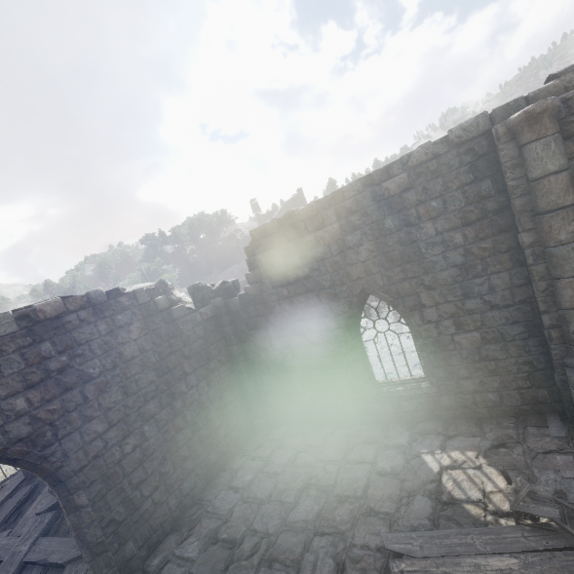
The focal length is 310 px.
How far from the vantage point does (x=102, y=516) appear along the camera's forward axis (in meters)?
7.09

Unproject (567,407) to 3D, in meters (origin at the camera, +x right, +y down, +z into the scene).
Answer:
(6.19, 2.67, 6.74)

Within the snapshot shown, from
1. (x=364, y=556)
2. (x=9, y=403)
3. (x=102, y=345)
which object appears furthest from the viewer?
(x=102, y=345)

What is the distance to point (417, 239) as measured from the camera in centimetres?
752

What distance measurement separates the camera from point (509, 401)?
24.8 ft

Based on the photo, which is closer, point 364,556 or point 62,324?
point 364,556

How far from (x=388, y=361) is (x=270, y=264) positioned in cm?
1859

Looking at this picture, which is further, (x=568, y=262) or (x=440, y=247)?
(x=440, y=247)

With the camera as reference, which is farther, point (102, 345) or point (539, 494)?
point (102, 345)

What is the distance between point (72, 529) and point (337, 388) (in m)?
7.21

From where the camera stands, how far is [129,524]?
746 cm

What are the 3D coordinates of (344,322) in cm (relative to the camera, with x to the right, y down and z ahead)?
(168, 103, 906)

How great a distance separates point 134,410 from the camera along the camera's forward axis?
8183mm

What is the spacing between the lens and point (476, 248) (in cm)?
700

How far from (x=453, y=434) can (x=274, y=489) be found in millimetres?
4884

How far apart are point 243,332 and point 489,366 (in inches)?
295

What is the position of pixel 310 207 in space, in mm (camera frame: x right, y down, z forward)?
(638, -2182, 8523)

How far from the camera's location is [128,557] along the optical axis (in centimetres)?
728

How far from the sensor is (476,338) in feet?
24.5

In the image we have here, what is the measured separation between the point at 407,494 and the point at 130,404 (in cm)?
697

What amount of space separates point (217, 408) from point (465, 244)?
8.73 metres

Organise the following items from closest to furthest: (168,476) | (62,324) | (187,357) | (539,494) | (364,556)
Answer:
(539,494)
(364,556)
(62,324)
(168,476)
(187,357)

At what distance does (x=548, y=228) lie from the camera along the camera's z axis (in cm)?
589
